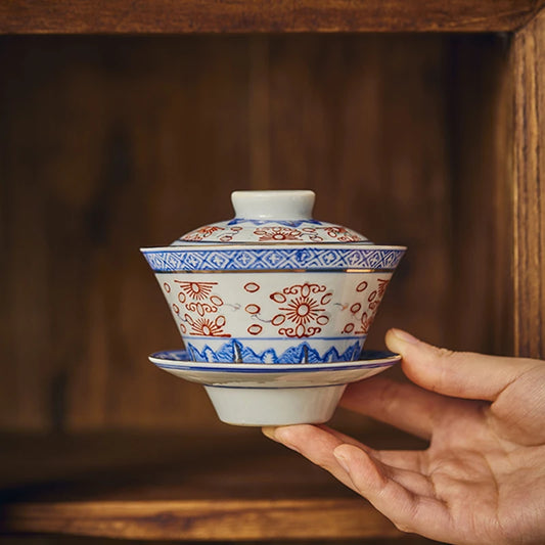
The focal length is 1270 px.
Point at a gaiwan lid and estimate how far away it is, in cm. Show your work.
Pixel: (273, 223)
Opposite edges: (173, 243), (365, 237)
Apparent span = √((365 - 173)² + (243 - 237)²) = 192 px
Real span ≈ 7.5 cm
Depth = focal length · real span / apparent span = 1270 · 7.5 / 192 = 49.6 cm
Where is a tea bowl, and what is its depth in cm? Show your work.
Pixel: (274, 284)
Opposite edges: (160, 284), (387, 284)
Apparent span = 387 - 160 = 227 px
Real span ≈ 8.6 cm
Depth = focal length · real span / apparent span = 1270 · 8.6 / 227 = 48.1 cm
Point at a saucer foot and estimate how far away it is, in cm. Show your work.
Pixel: (274, 404)
Opposite edges: (214, 405), (336, 404)
Apparent span = √((336 - 214)² + (405 - 404)²) = 122 px
Real span ≈ 4.7 cm
Depth = focal length · real span / apparent span = 1270 · 4.7 / 122 = 48.9 cm
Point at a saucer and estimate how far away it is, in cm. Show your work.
Pixel: (274, 387)
Opposite edges: (149, 360), (399, 360)
Apparent span = 399 - 149 = 250 px
Real span ≈ 9.6 cm
Depth = focal length · real span / apparent span = 1270 · 9.6 / 250 = 48.8 cm
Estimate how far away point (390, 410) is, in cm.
57.6
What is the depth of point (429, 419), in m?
0.565
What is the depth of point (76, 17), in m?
0.505
